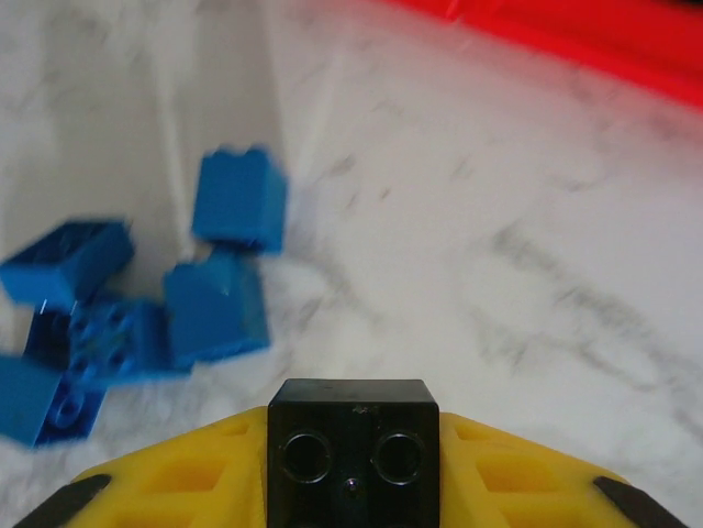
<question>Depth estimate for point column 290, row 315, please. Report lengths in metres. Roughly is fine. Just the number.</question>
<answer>0.20</answer>
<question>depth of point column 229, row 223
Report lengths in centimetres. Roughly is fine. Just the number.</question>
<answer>18</answer>
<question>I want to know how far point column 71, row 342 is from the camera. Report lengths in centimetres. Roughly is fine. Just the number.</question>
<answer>17</answer>
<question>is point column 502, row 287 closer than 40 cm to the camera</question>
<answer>Yes.</answer>
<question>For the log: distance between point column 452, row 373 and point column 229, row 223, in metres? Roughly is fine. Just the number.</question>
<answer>0.11</answer>
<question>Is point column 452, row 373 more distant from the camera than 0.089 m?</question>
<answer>Yes.</answer>
